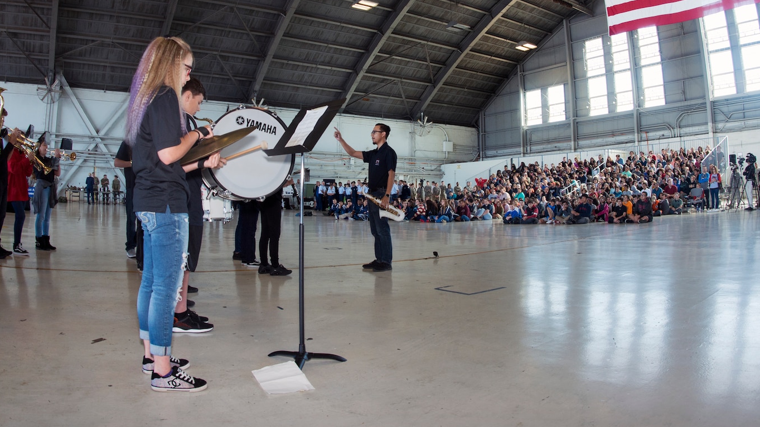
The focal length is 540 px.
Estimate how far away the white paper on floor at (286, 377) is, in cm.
251.0
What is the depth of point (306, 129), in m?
3.018
